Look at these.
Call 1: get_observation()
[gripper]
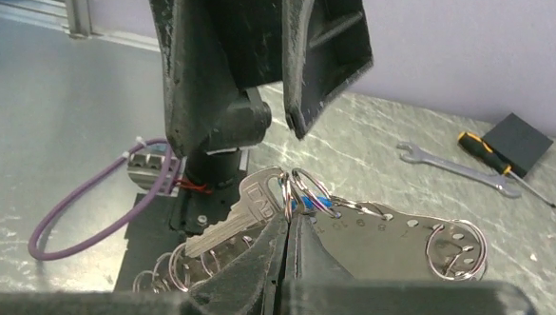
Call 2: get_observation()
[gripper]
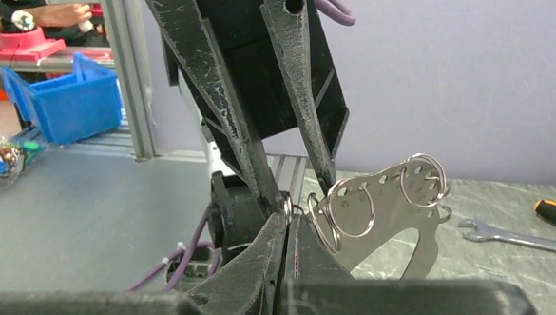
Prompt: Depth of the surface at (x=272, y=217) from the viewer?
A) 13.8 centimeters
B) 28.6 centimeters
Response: A

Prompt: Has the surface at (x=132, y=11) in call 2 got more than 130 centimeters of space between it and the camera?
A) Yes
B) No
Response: B

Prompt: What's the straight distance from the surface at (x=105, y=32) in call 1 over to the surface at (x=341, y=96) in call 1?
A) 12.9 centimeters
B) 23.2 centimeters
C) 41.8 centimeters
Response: C

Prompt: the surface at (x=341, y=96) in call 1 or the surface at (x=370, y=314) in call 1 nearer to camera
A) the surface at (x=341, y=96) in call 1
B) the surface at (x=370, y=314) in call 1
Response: B

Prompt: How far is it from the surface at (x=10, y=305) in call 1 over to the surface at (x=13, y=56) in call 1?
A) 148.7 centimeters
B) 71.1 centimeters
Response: B

